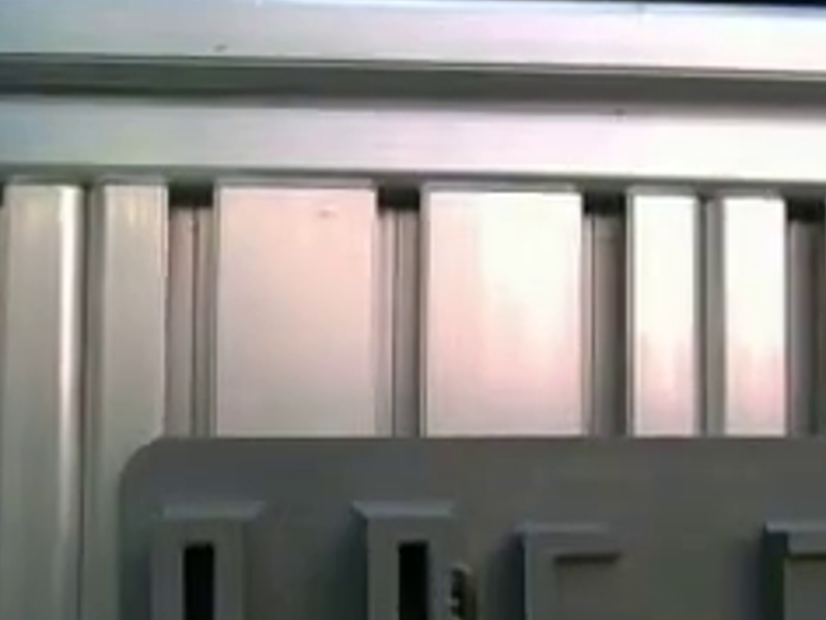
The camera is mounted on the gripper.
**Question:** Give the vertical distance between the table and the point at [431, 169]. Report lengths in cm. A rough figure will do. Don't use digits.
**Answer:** zero centimetres

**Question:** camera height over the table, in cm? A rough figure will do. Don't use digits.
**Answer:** twenty-six centimetres

